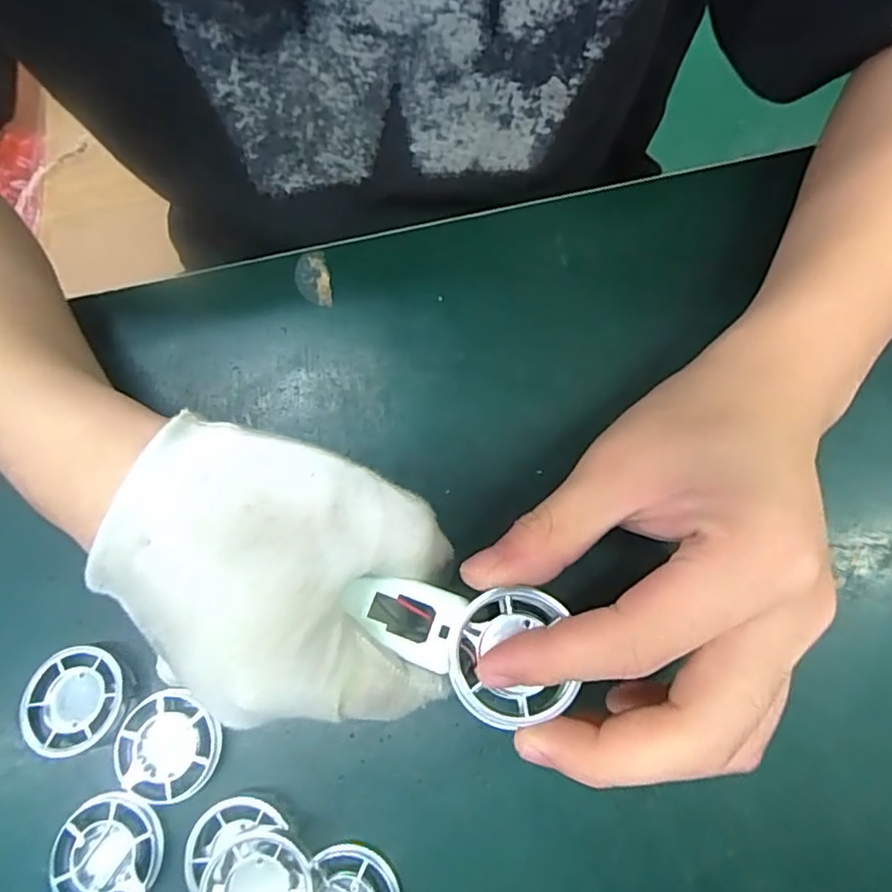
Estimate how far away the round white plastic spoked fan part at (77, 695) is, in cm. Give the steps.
Edges: (71, 647), (71, 757)
Actual size ≈ 4.3 cm
Size in pixels = 757 - 647 = 110 px
Focal length ≈ 600 px
Distance from the camera = focal length · actual size / size in pixels = 600 · 4.3 / 110 = 23.5 cm
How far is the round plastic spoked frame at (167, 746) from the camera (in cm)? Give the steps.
Edges: (169, 688), (169, 805)
Actual size ≈ 4.5 cm
Size in pixels = 805 - 688 = 117 px
Distance from the camera = focal length · actual size / size in pixels = 600 · 4.5 / 117 = 23.1 cm
